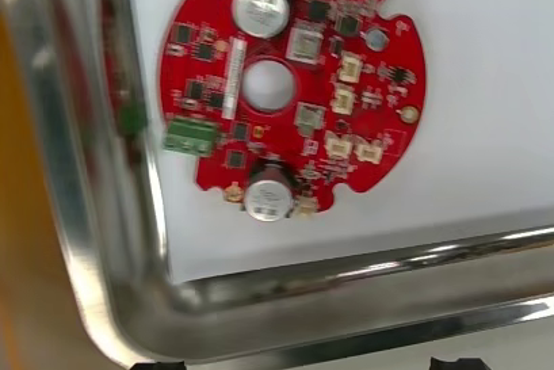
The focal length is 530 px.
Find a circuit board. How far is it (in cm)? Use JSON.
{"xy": [291, 84], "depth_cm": 18.4}
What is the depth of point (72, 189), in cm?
15.6
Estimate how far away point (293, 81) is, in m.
0.183
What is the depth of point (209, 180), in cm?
19.1
